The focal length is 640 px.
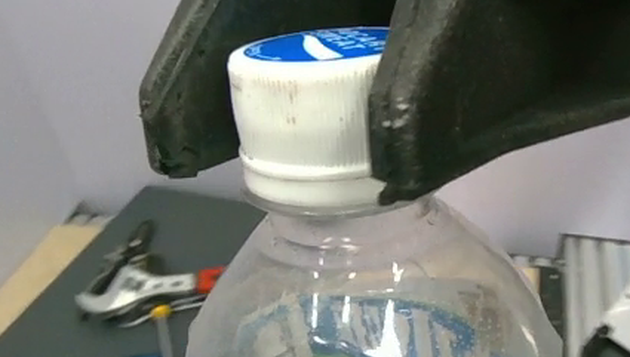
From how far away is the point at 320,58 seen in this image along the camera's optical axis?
0.085 metres

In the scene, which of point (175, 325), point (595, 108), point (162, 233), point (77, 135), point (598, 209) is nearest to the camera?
point (595, 108)

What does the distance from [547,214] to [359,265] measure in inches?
31.83

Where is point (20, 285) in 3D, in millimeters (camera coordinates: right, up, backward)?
(-385, -144, -901)

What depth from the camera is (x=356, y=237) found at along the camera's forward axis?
0.093 meters

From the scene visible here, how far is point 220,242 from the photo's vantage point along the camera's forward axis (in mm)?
863

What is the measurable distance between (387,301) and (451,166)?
0.022 metres

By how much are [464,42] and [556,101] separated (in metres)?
0.032

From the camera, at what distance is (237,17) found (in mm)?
98

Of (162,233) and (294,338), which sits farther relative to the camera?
(162,233)

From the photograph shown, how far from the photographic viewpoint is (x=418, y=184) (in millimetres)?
80

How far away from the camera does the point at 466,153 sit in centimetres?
8.8

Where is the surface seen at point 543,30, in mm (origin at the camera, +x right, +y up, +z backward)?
(38, 25, -105)

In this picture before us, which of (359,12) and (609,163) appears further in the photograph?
(609,163)

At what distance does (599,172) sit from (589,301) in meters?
0.166

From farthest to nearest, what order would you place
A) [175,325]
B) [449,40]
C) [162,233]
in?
[162,233] > [175,325] > [449,40]

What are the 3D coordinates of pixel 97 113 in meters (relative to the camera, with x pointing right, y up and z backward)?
(-0.294, 0.086, -0.949)

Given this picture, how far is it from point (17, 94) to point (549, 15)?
0.930 meters

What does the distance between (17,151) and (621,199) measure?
31.86 inches

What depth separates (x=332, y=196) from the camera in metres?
0.088

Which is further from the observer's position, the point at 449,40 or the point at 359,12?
the point at 359,12

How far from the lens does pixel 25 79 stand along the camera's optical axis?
944mm

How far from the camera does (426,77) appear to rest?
7.6 centimetres
